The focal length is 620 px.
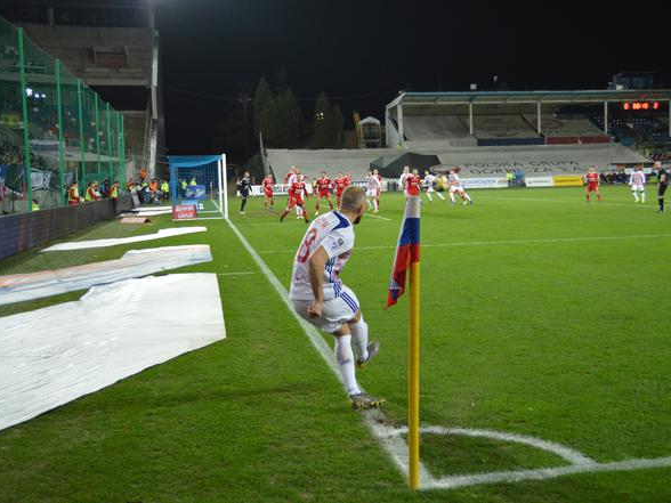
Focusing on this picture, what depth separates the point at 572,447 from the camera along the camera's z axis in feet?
13.0

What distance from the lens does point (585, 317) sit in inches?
288

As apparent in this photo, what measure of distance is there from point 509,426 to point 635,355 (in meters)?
2.20

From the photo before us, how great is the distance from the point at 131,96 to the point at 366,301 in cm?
6226

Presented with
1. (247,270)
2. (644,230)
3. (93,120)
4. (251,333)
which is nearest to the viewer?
(251,333)

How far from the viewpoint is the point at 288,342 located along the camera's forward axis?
6.62 metres

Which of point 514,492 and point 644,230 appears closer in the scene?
point 514,492

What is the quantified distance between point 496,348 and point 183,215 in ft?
71.2

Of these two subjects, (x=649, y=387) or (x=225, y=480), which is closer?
(x=225, y=480)

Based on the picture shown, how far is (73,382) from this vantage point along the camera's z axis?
5.49 meters

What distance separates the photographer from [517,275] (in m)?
10.3

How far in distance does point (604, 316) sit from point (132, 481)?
18.8 ft

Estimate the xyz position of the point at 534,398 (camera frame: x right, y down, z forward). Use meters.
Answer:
(1.53, 1.13, 4.80)

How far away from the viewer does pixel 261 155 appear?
2723 inches

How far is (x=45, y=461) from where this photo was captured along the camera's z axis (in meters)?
3.95

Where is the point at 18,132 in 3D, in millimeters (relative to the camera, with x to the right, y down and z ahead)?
(-8475, -3177, 16750)

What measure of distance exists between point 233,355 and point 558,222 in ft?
51.1

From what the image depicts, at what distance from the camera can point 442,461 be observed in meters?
3.83

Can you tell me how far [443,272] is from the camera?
35.6 ft

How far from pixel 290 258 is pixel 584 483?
10.1m

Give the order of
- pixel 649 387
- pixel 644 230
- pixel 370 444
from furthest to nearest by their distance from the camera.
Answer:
1. pixel 644 230
2. pixel 649 387
3. pixel 370 444

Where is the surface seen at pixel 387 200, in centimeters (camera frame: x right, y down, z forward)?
(325, -321, 3905)
